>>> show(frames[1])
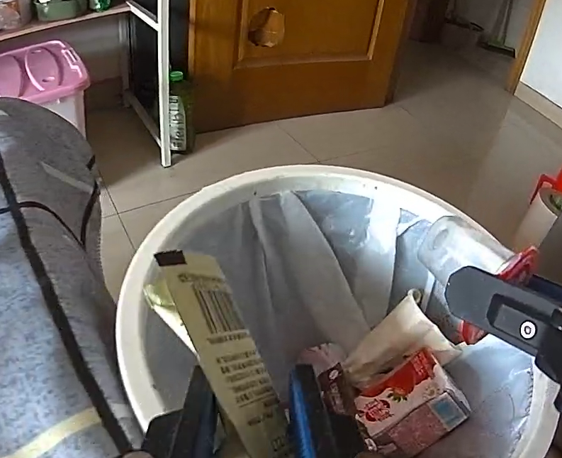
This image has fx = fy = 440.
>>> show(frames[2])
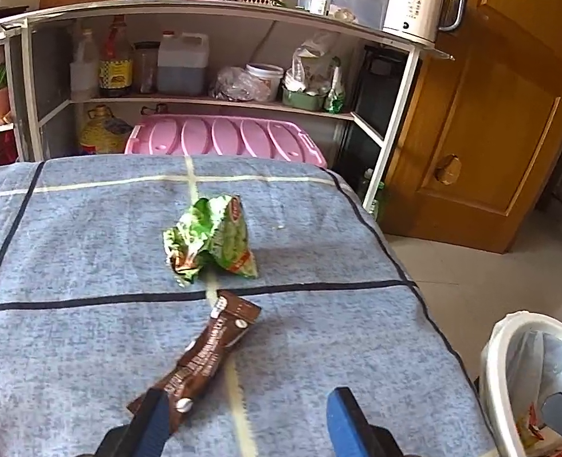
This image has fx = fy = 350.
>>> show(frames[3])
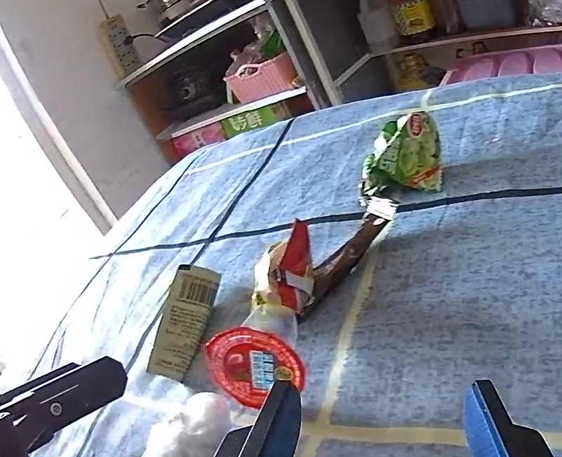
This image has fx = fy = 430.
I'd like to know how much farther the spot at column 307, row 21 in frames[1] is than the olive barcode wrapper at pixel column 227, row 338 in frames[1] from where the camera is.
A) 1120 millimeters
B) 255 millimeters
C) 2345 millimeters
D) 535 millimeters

A

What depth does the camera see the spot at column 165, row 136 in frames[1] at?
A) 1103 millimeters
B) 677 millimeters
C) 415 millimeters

A

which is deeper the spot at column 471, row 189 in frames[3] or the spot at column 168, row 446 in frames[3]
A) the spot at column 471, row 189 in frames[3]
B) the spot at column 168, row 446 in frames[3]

A

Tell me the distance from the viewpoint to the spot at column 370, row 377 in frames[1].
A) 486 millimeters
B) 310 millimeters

B

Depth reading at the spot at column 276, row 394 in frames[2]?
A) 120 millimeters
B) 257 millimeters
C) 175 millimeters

C

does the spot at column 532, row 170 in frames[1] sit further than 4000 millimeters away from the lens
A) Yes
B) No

B

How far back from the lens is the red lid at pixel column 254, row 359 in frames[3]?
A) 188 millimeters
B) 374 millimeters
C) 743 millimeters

A

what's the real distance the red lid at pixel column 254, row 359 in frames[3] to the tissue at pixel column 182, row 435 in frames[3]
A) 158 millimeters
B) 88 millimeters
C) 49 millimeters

C

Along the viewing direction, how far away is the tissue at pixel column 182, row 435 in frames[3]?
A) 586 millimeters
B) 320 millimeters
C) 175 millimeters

C

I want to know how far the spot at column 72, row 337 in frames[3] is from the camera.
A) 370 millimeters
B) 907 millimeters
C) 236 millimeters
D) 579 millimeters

A

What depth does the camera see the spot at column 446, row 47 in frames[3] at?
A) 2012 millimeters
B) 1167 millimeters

B

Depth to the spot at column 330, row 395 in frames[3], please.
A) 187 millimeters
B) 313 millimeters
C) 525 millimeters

A

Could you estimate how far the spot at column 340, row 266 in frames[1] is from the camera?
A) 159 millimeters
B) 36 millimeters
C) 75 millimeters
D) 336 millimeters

D

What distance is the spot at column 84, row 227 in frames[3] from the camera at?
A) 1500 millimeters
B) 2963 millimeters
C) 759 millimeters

A

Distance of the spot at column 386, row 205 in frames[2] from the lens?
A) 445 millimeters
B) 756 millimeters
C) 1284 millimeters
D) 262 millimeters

C

